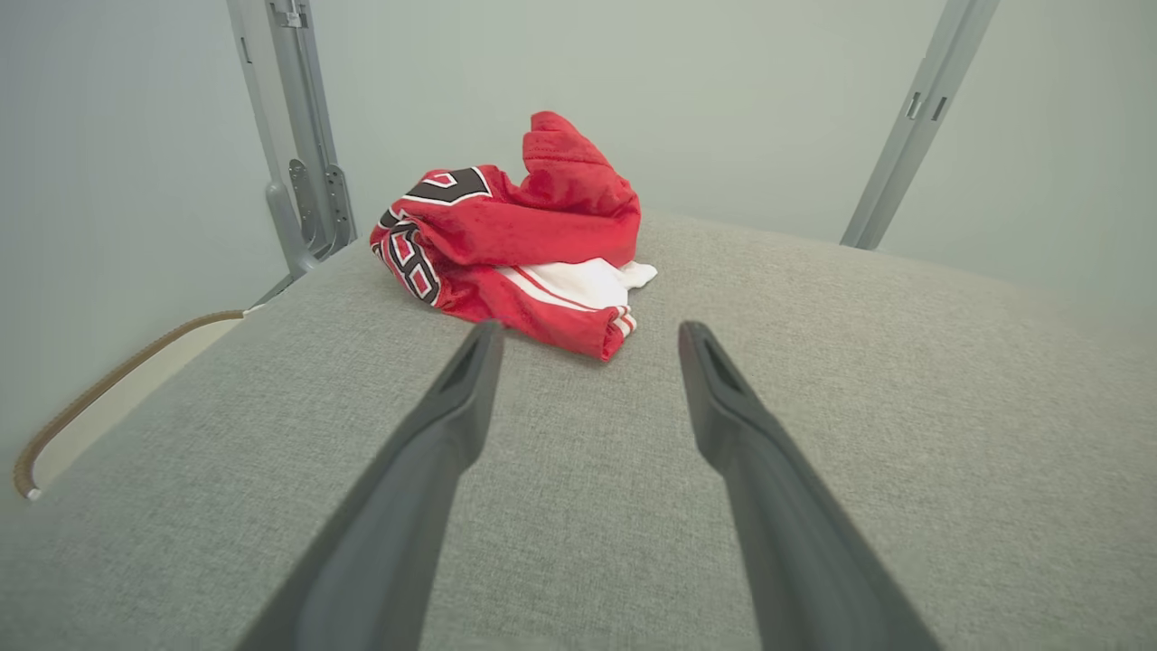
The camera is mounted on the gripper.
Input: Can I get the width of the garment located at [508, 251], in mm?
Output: around 151 millimeters
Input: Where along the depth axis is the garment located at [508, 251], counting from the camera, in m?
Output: around 0.273 meters
